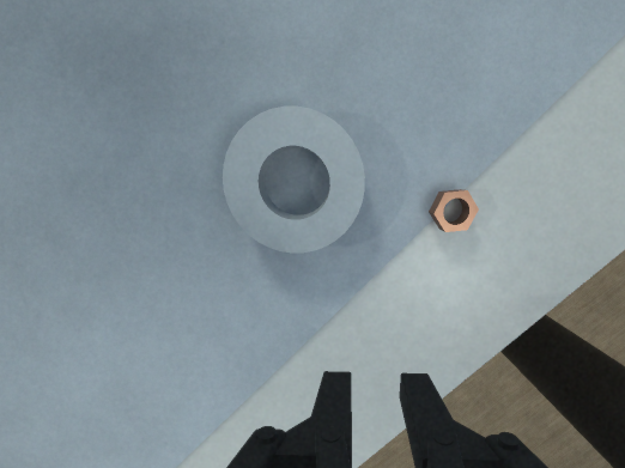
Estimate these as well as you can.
### The nut is the target. How far do I shift sideways and vertically to align? Answer in a sentence.
Slide 5.0 centimetres right and 4.6 centimetres up.

### Tell me the along-axis distance from the gripper's tips to the nut. Tell me briefly.
Around 8.3 centimetres forward.

### Ignoring left-right and up-down, how far ahead of the fingers along the gripper's axis is the roll of tape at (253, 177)? Answer in a sentence.
That'd be 6.3 centimetres.

### The roll of tape: lateral and vertical shift needed to align the TCP? Tell me briefly.
Roughly 5.1 centimetres left and 6.4 centimetres up.

### How far off are the gripper fingertips from pixel (365, 139)? Tell me briefly.
About 11.8 centimetres.

